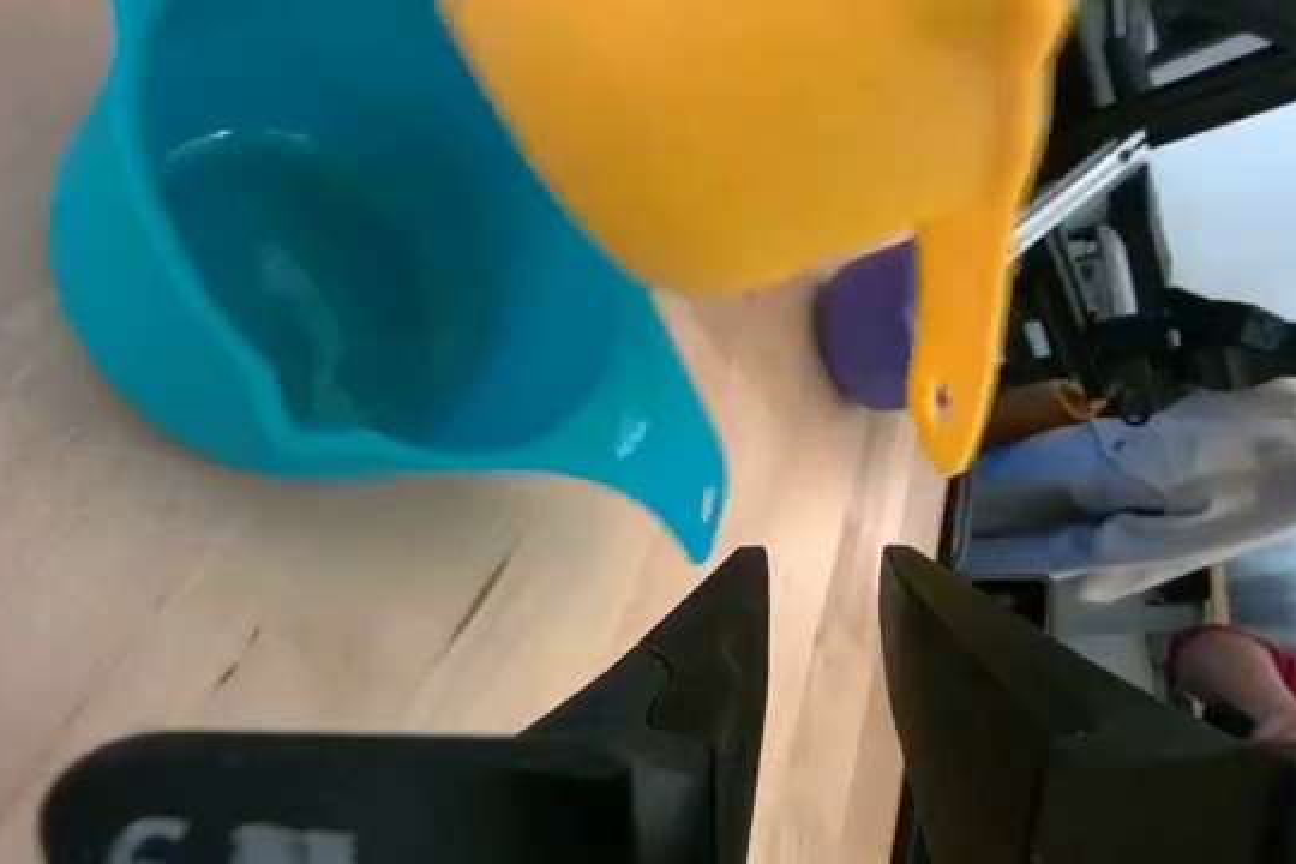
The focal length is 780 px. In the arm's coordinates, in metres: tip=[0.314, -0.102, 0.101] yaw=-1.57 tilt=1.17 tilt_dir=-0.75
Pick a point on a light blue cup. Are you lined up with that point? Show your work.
Light blue cup: pixel (349, 308)
Going straight down, the gripper lands at: (363, 634)
Gap right in the picture ≈ -0.021 m
Gap up in the picture ≈ 0.067 m
Picture right, in the arm's axes = (cos(yaw), sin(yaw)) = (cos(-1.57), sin(-1.57)) = (0.001, -1.000)
Picture up, in the arm's axes = (-sin(yaw), cos(yaw)) = (1.000, 0.001)
Move = gap right · picture right + gap up · picture up = -0.021 · (0.001, -1.000) + 0.067 · (1.000, 0.001) = (0.067, 0.021) m
New position = tip + move = (0.314, -0.102) + (0.067, 0.021) = (0.381, -0.081) m
Length of the move = √(0.067² + 0.021²) = 0.070 m
Lined up (within 0.02 m)? 0.070 ≥ 0.02, so no
